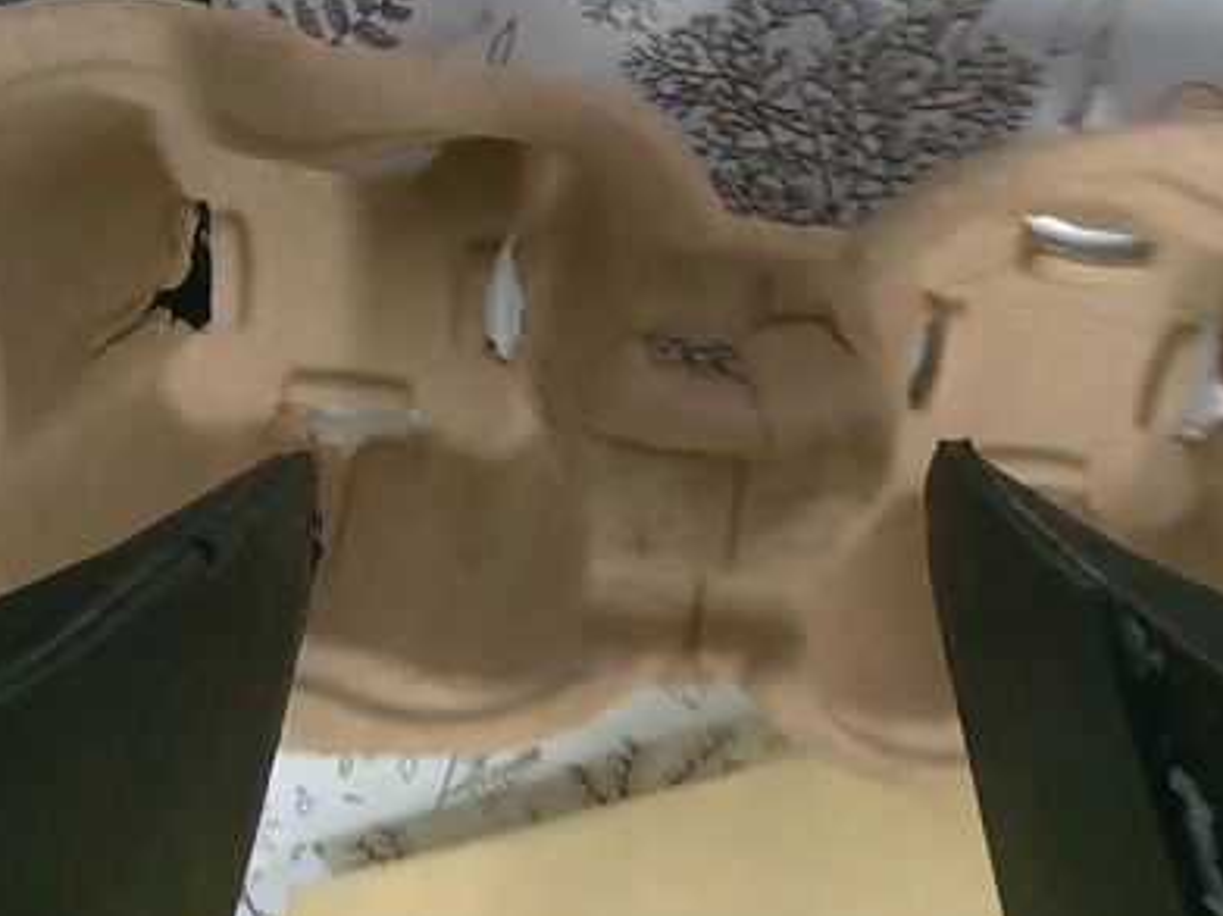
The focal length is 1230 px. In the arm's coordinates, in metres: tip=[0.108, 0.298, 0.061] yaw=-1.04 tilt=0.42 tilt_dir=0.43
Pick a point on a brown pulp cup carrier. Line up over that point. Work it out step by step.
Brown pulp cup carrier: at (620, 420)
Spot straight below the gripper: (620, 463)
Error right in the image ≈ 0.000 m
Error up in the image ≈ 0.006 m
Image right, in the arm's axes = (cos(yaw), sin(yaw)) = (cos(-1.04), sin(-1.04)) = (0.506, -0.862)
Image up, in the arm's axes = (-sin(yaw), cos(yaw)) = (0.862, 0.506)
Move = error right × image right + error up × image up = 0.000 × (0.506, -0.862) + 0.006 × (0.862, 0.506) = (0.005, 0.003) m
Goal = tip + move = (0.108, 0.298) + (0.005, 0.003) = (0.113, 0.301) m
Length of the move = √(0.005² + 0.003²) = 0.006 m
Lined up before moving (within 0.02 m)? 0.006 < 0.02, so yes
